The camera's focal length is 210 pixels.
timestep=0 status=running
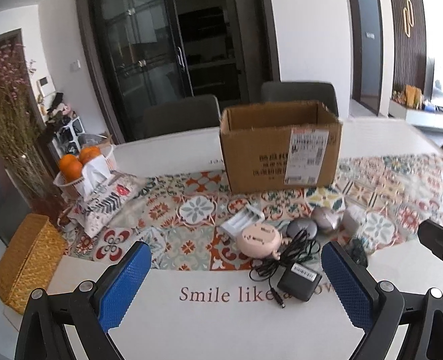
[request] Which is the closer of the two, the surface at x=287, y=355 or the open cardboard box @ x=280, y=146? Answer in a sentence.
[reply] The nearer to the camera, of the surface at x=287, y=355 and the open cardboard box @ x=280, y=146, is the surface at x=287, y=355.
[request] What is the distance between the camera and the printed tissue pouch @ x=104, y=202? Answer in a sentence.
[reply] Looking through the camera, the printed tissue pouch @ x=104, y=202 is about 44.8 cm away.
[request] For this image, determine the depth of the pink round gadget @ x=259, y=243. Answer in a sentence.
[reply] The z-distance from the camera to the pink round gadget @ x=259, y=243 is 30.5 cm.
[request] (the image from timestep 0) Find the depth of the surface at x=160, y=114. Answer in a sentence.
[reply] The camera's distance to the surface at x=160, y=114 comes out to 87.1 cm.
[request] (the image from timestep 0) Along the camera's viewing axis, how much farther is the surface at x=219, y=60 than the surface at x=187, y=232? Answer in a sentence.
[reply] The surface at x=219, y=60 is farther from the camera than the surface at x=187, y=232 by 259.6 cm.
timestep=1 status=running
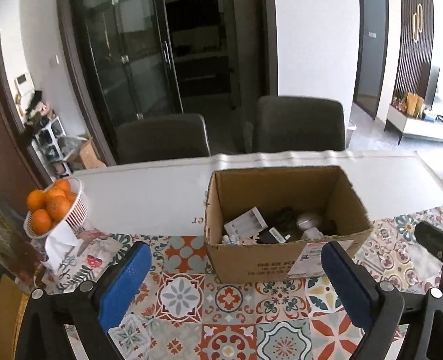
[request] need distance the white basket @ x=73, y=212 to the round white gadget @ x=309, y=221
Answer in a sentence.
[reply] The actual distance between the white basket @ x=73, y=212 and the round white gadget @ x=309, y=221 is close to 59.7 cm.
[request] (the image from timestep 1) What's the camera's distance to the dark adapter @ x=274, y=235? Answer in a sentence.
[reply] The camera's distance to the dark adapter @ x=274, y=235 comes out to 37.6 cm.
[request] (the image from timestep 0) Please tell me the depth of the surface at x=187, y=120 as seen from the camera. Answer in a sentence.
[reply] The camera is separated from the surface at x=187, y=120 by 85.3 cm.
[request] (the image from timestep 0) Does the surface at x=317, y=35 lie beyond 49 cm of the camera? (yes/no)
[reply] Yes
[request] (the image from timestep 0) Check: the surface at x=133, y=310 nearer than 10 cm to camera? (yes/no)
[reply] No
